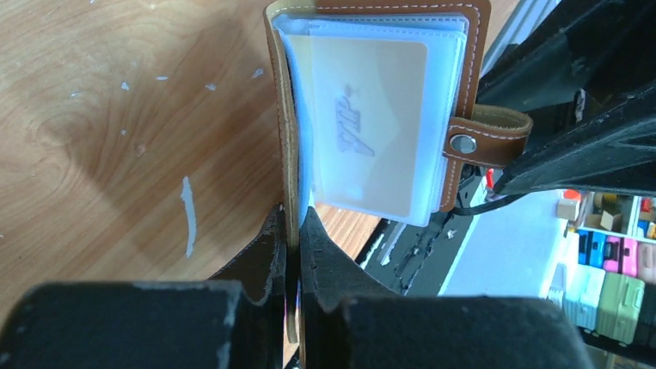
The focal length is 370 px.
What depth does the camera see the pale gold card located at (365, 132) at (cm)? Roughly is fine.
The z-distance from the camera to the pale gold card located at (365, 132) is 14cm.

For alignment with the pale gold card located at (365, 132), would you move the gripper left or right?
To grasp the pale gold card located at (365, 132), the jaws have to slide right.

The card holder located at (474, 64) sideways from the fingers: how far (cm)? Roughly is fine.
Measured sideways from the fingers, the position of the card holder located at (474, 64) is 6cm right.

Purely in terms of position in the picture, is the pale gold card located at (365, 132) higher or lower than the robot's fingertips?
The pale gold card located at (365, 132) is higher in the picture.

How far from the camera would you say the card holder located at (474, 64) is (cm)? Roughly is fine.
From where the picture was taken, the card holder located at (474, 64) is about 12cm away.

